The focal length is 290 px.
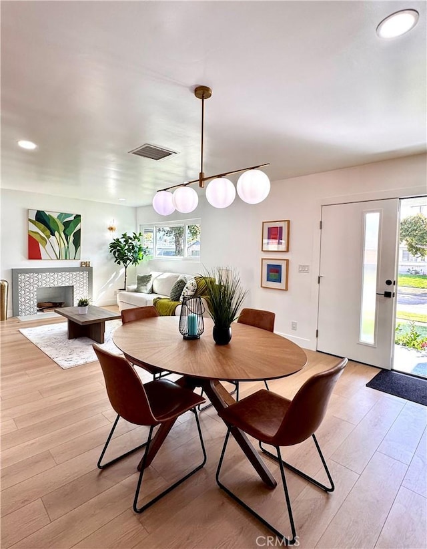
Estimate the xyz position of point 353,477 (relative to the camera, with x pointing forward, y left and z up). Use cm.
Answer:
(175, -86, -124)

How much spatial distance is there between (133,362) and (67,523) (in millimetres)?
937

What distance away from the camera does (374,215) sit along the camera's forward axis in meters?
3.36

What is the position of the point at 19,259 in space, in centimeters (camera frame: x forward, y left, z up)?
(554, 377, 29)

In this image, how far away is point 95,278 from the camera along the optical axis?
6621 millimetres

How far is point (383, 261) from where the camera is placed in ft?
10.8

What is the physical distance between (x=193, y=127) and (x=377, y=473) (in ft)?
9.47

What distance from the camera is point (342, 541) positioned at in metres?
1.34

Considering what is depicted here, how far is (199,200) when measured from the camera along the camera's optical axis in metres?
5.53

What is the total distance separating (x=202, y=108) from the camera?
1.92 m

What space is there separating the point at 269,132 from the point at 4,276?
544 cm

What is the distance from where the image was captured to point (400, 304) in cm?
403

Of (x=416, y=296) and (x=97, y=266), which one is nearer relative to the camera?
(x=416, y=296)

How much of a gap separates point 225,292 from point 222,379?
622 millimetres

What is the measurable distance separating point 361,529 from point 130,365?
140cm

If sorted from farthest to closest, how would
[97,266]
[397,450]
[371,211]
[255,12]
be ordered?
1. [97,266]
2. [371,211]
3. [397,450]
4. [255,12]

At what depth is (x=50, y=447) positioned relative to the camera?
1.96 m

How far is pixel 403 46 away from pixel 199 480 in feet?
8.70

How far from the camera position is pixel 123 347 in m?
1.74

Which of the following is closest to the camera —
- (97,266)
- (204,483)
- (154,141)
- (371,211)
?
(204,483)

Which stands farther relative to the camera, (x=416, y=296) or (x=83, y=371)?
(x=416, y=296)

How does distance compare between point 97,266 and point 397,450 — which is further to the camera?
point 97,266

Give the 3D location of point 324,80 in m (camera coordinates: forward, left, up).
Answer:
(1.77, -0.69, 1.21)
